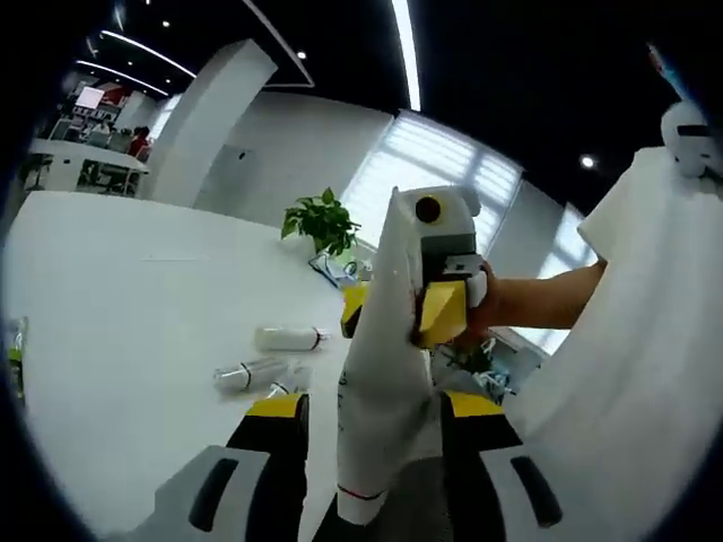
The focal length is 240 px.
Question: Find the real distance, not the image one, between the spot at (412, 334) and the spot at (494, 343). Use m. Digits only.
Answer: 2.09

Question: Find the real distance, not the image one, between the spot at (307, 117) and the spot at (490, 364). Use m. Digits only.
Answer: 3.48

Question: Find the real distance, not the image one, between the spot at (337, 163) and the spot at (313, 158). Use m. Digits only.
Answer: 0.32

Question: Estimate the camera's range to the spot at (379, 139). Use m. Digits only.
Answer: 2.46

Question: Which of these is closer to the viewer: the spot at (313, 158) or the spot at (412, 334)?
Answer: spot at (412, 334)

Question: Depth estimate for the spot at (490, 364), please. Use m. Digits only.
Answer: 1.65

